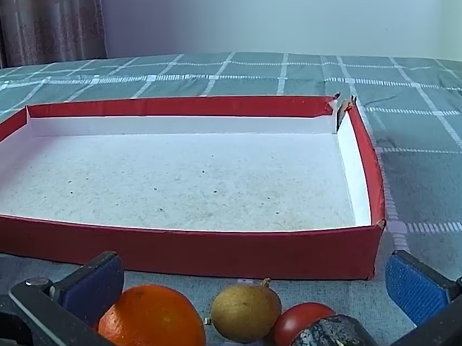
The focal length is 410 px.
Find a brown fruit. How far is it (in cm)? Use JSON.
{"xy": [246, 312], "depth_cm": 16.2}
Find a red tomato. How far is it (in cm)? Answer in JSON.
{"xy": [297, 317], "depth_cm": 15.7}
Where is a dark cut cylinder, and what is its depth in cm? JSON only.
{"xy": [336, 341], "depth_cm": 13.3}
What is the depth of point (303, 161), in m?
0.323
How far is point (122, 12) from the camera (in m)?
1.328
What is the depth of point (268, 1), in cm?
114.1
